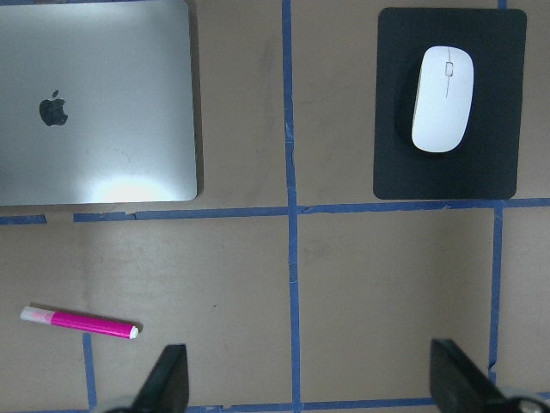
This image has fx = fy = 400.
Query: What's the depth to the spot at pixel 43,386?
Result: ~47.6 cm
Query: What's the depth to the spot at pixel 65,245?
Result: ~45.7 cm
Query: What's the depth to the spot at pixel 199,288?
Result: ~46.6 cm
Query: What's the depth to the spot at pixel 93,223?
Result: ~45.5 cm
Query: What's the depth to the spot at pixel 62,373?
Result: ~47.5 cm
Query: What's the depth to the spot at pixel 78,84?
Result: ~42.9 cm
